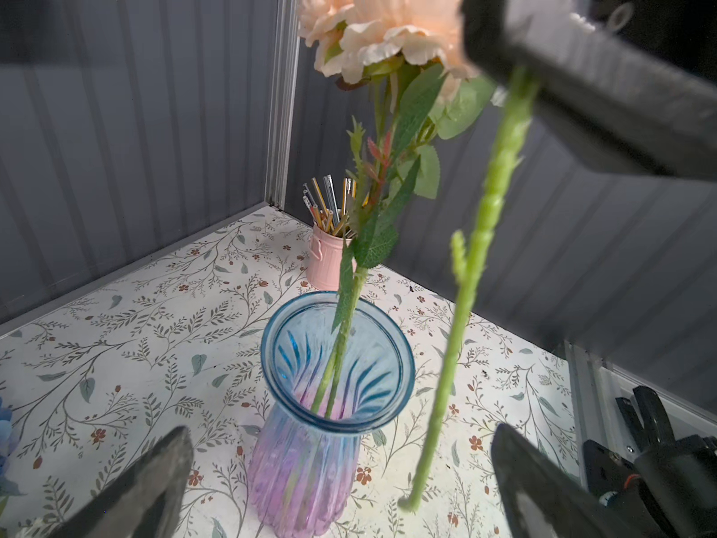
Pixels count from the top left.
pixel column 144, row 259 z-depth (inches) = 20.1
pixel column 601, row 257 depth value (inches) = 21.4
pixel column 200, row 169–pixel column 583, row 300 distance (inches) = 29.9
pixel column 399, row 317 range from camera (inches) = 21.8
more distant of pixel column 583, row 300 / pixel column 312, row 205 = pixel column 583, row 300
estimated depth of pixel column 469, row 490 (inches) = 14.4
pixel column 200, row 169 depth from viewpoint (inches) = 22.2
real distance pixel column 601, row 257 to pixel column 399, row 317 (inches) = 14.1
